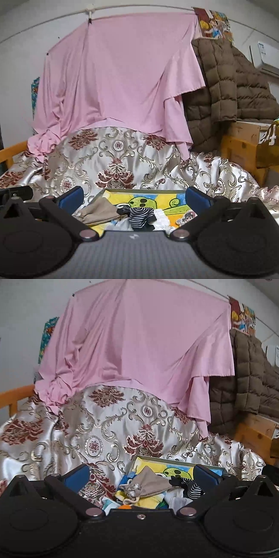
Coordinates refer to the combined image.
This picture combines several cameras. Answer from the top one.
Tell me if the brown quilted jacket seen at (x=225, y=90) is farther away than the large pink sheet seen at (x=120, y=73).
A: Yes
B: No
B
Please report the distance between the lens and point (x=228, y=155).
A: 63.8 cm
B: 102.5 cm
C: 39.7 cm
A
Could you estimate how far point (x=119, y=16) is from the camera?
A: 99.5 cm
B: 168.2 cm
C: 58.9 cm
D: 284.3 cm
A
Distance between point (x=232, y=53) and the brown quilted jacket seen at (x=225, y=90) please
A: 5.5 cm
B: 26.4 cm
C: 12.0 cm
B
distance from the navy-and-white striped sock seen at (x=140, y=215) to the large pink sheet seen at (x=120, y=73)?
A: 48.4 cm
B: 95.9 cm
B
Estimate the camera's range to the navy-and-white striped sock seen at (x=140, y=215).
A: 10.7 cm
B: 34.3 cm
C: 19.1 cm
B
